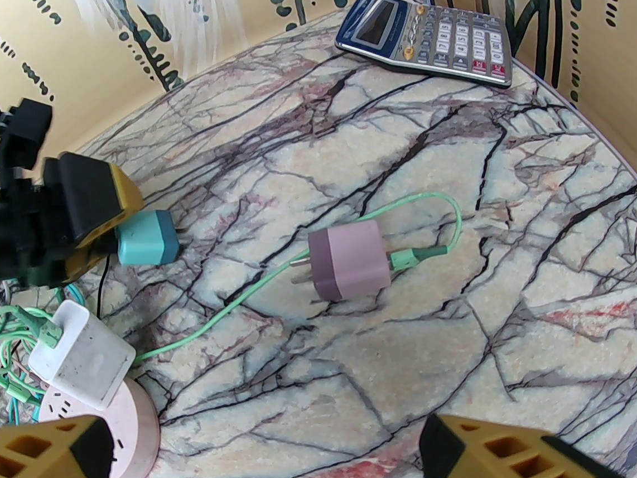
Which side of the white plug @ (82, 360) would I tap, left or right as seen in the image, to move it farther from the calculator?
Right.
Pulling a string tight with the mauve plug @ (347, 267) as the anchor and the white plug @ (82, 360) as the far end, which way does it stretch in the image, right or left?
Left.
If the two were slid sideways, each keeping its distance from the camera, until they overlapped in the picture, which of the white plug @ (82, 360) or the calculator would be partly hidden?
The calculator.
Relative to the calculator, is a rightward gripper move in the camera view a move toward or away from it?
Toward.
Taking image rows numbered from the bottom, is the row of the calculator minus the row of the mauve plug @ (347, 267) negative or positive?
Positive.
